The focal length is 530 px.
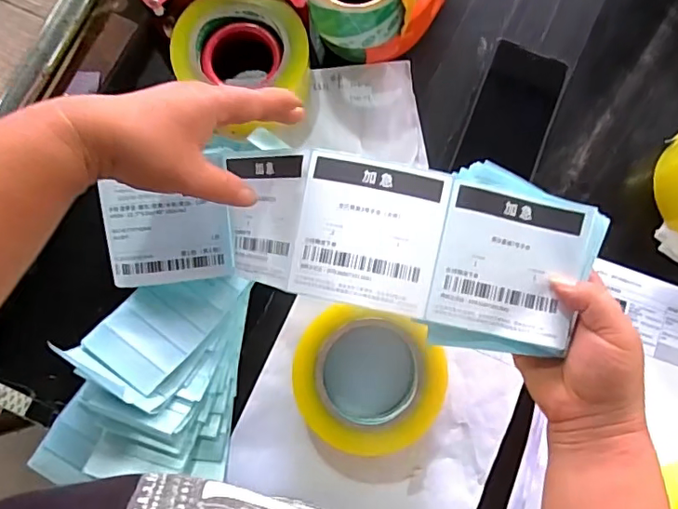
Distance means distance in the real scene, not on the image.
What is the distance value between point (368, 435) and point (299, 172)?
8.15 inches

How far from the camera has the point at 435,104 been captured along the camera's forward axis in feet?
1.645

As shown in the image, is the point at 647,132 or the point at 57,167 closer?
the point at 57,167

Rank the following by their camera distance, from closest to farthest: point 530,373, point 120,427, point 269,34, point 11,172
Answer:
point 11,172, point 530,373, point 120,427, point 269,34

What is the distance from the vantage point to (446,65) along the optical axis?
50.9cm

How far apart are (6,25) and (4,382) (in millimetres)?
305

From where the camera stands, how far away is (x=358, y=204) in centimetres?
36.3

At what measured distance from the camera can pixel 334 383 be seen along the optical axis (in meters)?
0.456

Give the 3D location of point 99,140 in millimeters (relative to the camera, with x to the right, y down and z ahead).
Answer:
(-133, -64, 300)

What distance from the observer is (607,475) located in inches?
13.05

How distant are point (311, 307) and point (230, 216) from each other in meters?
0.105

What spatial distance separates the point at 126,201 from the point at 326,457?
264 mm

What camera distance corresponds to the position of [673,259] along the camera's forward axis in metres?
0.476

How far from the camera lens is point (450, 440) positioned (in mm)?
454

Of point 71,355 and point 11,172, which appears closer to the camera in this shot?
point 11,172

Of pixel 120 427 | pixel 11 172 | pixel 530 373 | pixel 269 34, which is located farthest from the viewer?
pixel 269 34

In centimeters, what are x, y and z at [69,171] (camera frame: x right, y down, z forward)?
(-15.0, -4.6, 30.2)

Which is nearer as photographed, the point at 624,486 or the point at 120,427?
the point at 624,486

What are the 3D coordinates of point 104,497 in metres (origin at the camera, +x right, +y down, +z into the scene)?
(-0.097, 0.101, 0.229)

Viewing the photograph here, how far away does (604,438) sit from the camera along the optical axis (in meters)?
0.337

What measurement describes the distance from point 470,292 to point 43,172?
0.269 m

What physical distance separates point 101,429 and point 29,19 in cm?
35.2

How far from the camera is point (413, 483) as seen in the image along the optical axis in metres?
0.448
